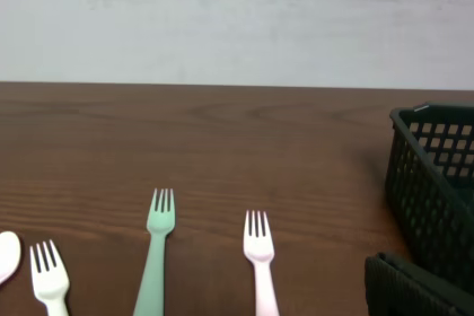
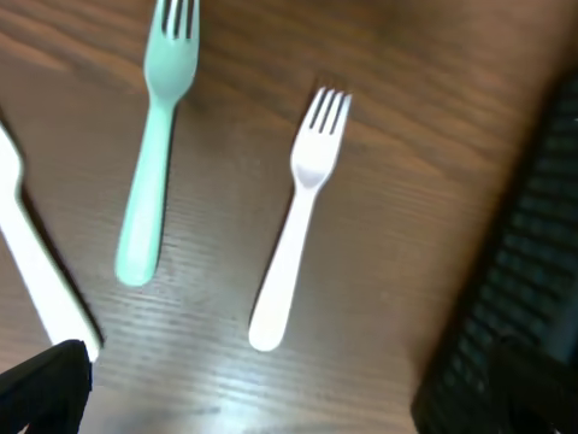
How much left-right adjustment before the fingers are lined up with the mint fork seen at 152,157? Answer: Left 0.078 meters
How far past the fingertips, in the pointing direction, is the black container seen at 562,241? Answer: 0.108 meters
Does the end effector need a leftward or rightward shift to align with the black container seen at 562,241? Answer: Right
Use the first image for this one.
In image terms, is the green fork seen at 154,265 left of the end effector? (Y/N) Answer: Y
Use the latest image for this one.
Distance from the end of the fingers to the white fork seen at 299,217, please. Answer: 0.142 meters
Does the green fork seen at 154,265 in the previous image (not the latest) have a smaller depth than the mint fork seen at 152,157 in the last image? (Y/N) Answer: N
